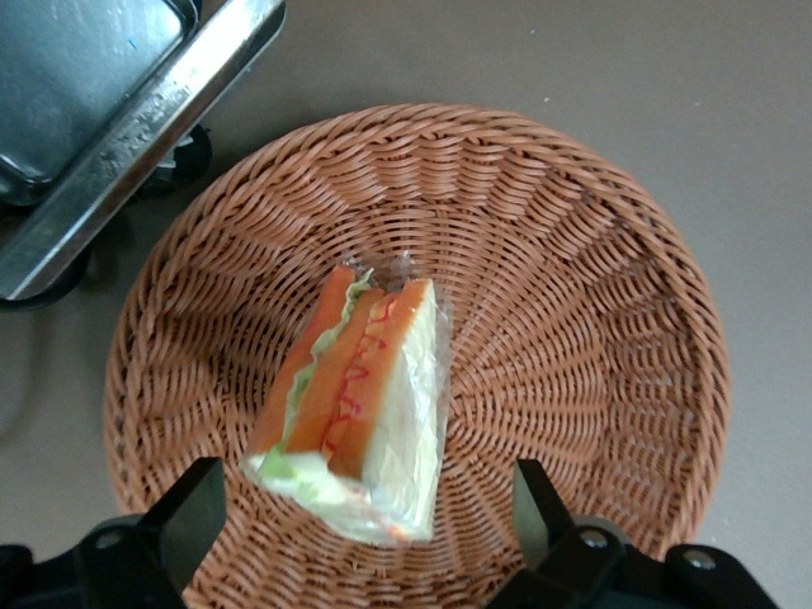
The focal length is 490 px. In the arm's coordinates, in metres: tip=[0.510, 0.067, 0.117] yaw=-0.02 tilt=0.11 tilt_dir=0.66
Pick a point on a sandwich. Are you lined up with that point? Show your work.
Sandwich: at (360, 400)
Spot straight below the gripper: (372, 468)
Offset right in the picture ≈ -0.003 m
Offset up in the picture ≈ 0.022 m
Picture right, in the arm's axes = (cos(yaw), sin(yaw)) = (cos(-0.02), sin(-0.02)) = (1.000, -0.020)
Picture up, in the arm's axes = (-sin(yaw), cos(yaw)) = (0.020, 1.000)
Move = offset right × picture right + offset up × picture up = -0.003 × (1.000, -0.020) + 0.022 × (0.020, 1.000) = (-0.003, 0.022) m
Goal = tip + move = (0.510, 0.067) + (-0.003, 0.022) = (0.507, 0.089) m
Length of the move = √((-0.003)² + 0.022²) = 0.022 m
Lined up (within 0.02 m)? 0.022 ≥ 0.02, so no
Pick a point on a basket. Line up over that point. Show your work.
Basket: at (584, 317)
Spot straight below the gripper: (372, 468)
Offset right in the picture ≈ 0.117 m
Offset up in the picture ≈ 0.037 m
Picture right, in the arm's axes = (cos(yaw), sin(yaw)) = (cos(-0.02), sin(-0.02)) = (1.000, -0.020)
Picture up, in the arm's axes = (-sin(yaw), cos(yaw)) = (0.020, 1.000)
Move = offset right × picture right + offset up × picture up = 0.117 × (1.000, -0.020) + 0.037 × (0.020, 1.000) = (0.118, 0.035) m
Goal = tip + move = (0.510, 0.067) + (0.118, 0.035) = (0.628, 0.102) m
Length of the move = √(0.118² + 0.035²) = 0.123 m
Lined up to begin with (within 0.02 m)? 0.123 ≥ 0.02, so no
